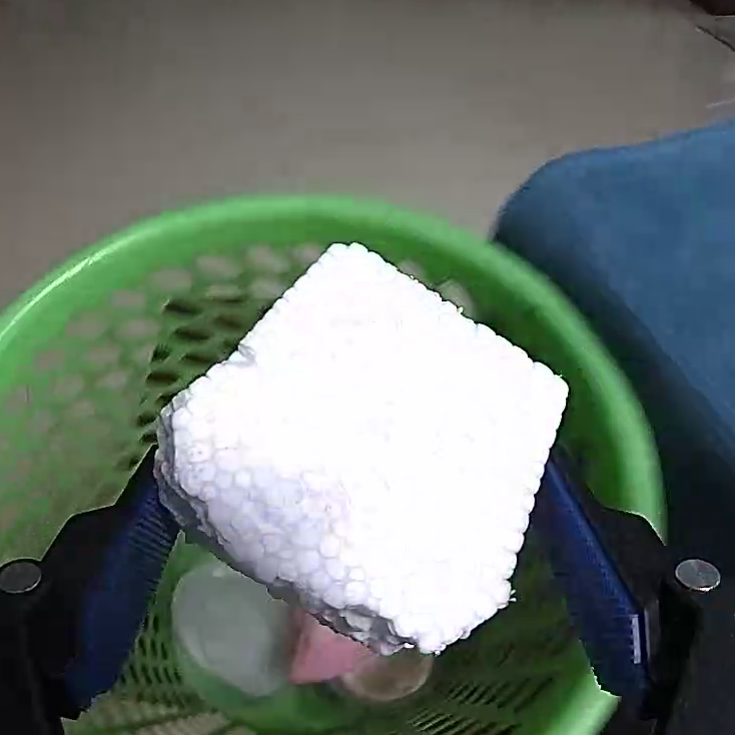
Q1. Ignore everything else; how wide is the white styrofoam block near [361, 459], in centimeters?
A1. approximately 5.4 centimeters

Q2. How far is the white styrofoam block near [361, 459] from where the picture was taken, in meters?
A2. approximately 0.087 meters

